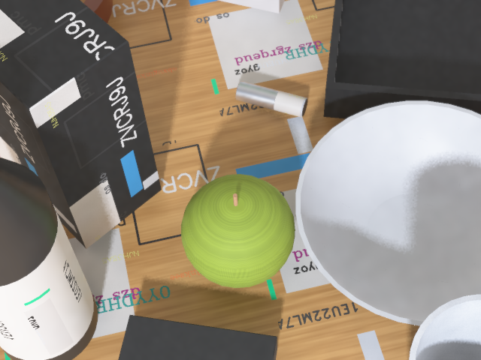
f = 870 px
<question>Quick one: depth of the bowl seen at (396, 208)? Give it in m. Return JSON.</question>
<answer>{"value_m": 0.576}</answer>
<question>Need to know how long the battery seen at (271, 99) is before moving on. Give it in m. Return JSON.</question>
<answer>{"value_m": 0.052}</answer>
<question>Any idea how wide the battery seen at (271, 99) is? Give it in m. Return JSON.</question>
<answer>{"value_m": 0.013}</answer>
